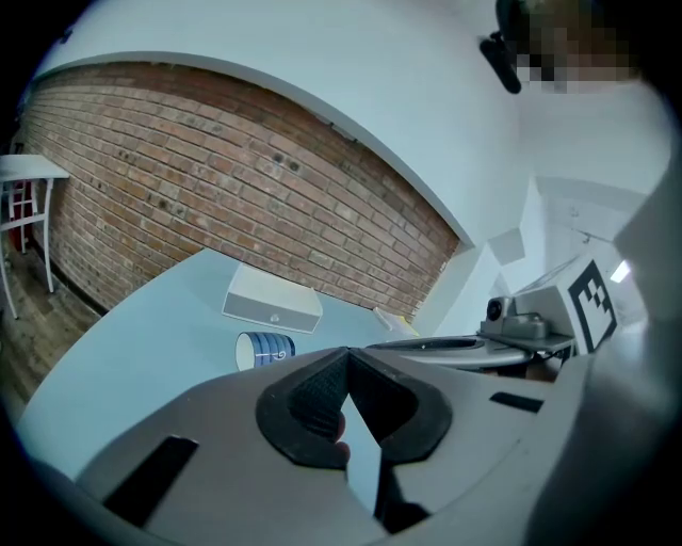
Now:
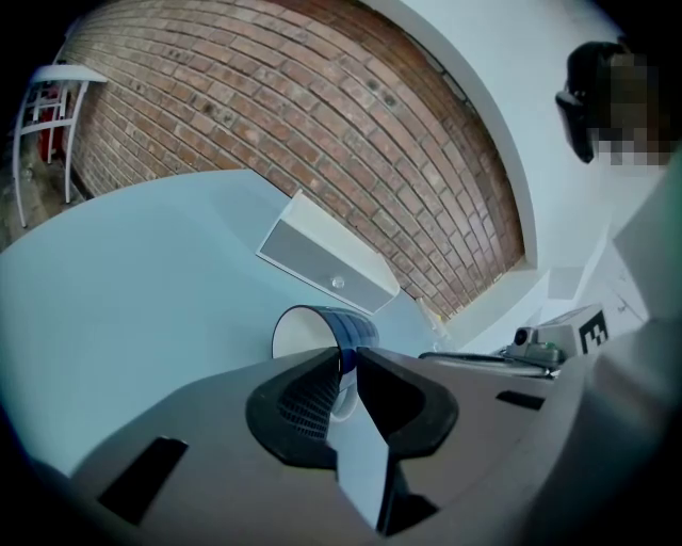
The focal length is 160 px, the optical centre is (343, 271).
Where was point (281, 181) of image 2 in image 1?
[232, 251]
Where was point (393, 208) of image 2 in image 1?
[322, 246]
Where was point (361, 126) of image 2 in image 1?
[278, 194]
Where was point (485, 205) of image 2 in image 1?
[401, 215]
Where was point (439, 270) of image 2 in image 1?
[382, 280]
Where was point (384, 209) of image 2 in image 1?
[315, 249]
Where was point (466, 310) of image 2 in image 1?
[425, 303]
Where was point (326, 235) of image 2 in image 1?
[260, 291]
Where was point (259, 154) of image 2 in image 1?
[211, 234]
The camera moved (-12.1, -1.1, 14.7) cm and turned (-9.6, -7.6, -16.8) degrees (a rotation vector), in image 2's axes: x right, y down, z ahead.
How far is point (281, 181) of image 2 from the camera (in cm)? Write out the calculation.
Match in image 1: (232, 251)
Lens distortion: too large to triangulate
Estimated depth: about 44.4 cm
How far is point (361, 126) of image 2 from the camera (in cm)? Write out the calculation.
Match in image 1: (278, 194)
Lens distortion: too large to triangulate
Estimated depth: about 37.2 cm
